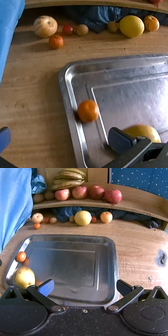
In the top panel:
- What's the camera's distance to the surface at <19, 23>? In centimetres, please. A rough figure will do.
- 34 cm.
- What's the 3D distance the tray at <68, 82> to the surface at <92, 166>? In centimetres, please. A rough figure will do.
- 14 cm.
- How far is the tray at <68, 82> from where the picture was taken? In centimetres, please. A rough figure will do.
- 26 cm.
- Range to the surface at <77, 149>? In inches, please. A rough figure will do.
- 8 in.
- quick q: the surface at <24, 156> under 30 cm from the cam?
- Yes.
